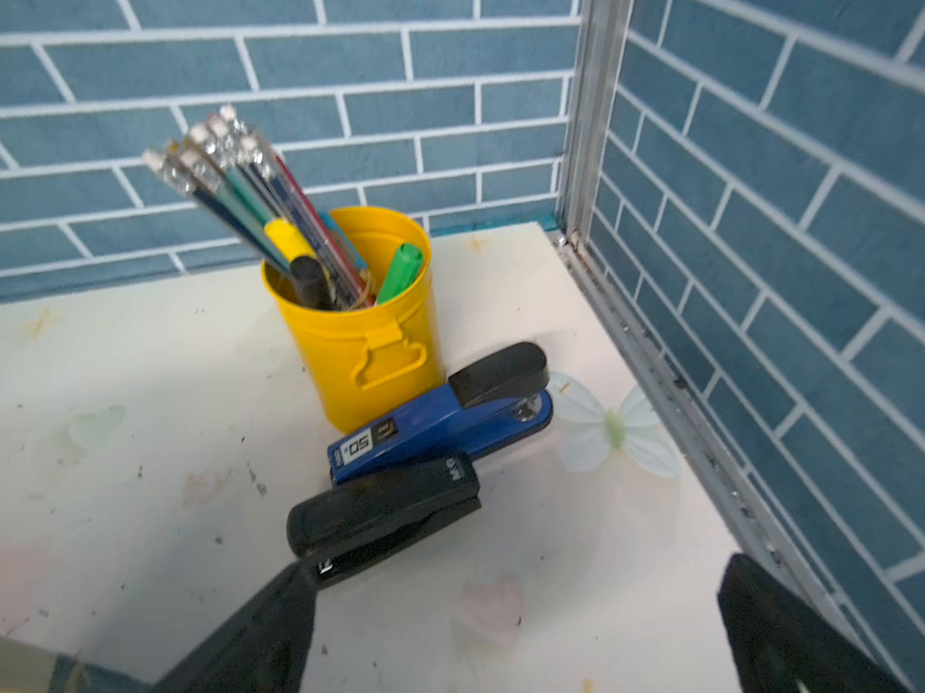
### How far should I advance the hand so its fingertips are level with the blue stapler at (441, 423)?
About 14.0 centimeters.

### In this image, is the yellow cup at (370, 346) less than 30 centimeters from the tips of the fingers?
Yes.

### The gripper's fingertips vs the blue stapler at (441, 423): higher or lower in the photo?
Lower.

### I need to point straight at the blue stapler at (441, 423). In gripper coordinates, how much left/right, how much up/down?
Left: 3.9 centimeters, down: 6.9 centimeters.

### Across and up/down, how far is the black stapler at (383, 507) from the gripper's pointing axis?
Left: 6.4 centimeters, down: 8.4 centimeters.

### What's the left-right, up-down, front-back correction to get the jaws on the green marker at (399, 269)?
Left: 5.6 centimeters, up: 2.1 centimeters, forward: 14.5 centimeters.

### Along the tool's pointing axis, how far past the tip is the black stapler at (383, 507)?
About 9.3 centimeters.

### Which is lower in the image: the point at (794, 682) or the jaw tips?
The point at (794, 682).

